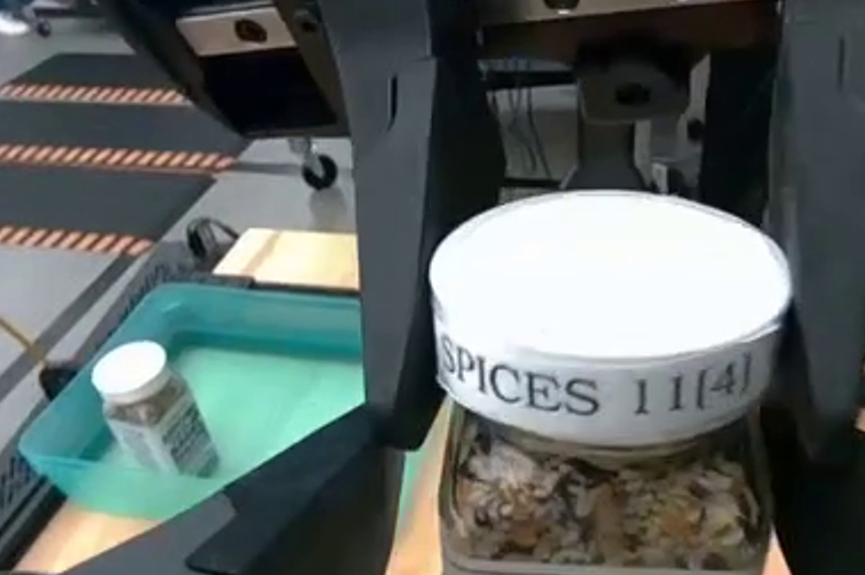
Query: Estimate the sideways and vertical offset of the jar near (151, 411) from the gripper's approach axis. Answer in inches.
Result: Go 9.6 in to the left and 6.6 in down.
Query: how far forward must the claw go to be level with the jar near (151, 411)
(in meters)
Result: About 0.327 m along the axis.
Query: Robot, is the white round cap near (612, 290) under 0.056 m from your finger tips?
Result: Yes.
